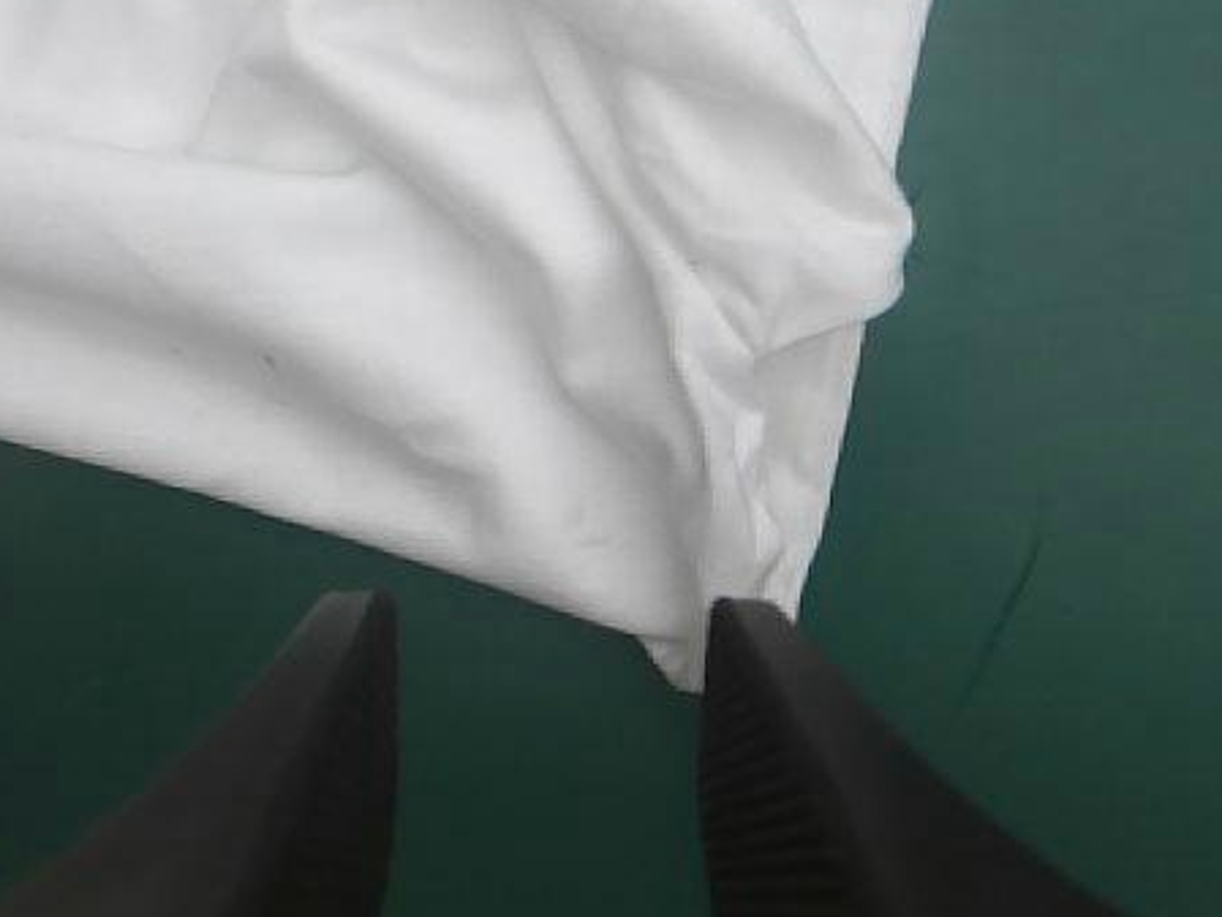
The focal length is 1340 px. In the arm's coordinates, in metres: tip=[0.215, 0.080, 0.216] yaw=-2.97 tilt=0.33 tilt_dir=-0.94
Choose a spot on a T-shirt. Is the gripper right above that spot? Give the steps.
T-shirt: at (344, 156)
Spot straight below the gripper: (641, 479)
Offset right in the picture ≈ -0.056 m
Offset up in the picture ≈ 0.057 m
Picture right, in the arm's axes = (cos(yaw), sin(yaw)) = (cos(-2.97), sin(-2.97)) = (-0.985, -0.171)
Picture up, in the arm's axes = (-sin(yaw), cos(yaw)) = (0.171, -0.985)
Move = offset right × picture right + offset up × picture up = -0.056 × (-0.985, -0.171) + 0.057 × (0.171, -0.985) = (0.065, -0.047) m
Target = tip + move = (0.215, 0.080) + (0.065, -0.047) = (0.280, 0.033) m
Length of the move = √(0.065² + (-0.047)²) = 0.080 m
Lined up (within 0.02 m)? 0.080 ≥ 0.02, so no
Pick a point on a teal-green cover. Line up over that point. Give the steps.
Teal-green cover: at (1149, 295)
Spot straight below the gripper: (641, 479)
Offset right in the picture ≈ 0.089 m
Offset up in the picture ≈ 0.035 m
Picture right, in the arm's axes = (cos(yaw), sin(yaw)) = (cos(-2.97), sin(-2.97)) = (-0.985, -0.171)
Picture up, in the arm's axes = (-sin(yaw), cos(yaw)) = (0.171, -0.985)
Move = offset right × picture right + offset up × picture up = 0.089 × (-0.985, -0.171) + 0.035 × (0.171, -0.985) = (-0.082, -0.050) m
Target = tip + move = (0.215, 0.080) + (-0.082, -0.050) = (0.133, 0.030) m
Length of the move = √((-0.082)² + (-0.050)²) = 0.096 m
Lined up already (within 0.02 m)? 0.096 ≥ 0.02, so no
